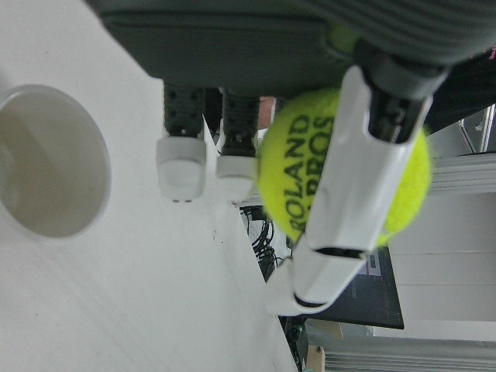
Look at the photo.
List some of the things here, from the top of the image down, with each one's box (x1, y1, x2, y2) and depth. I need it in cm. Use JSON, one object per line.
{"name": "white cup", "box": [0, 85, 111, 243], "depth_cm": 26.9}
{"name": "black computer monitor", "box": [303, 247, 404, 329], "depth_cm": 102.0}

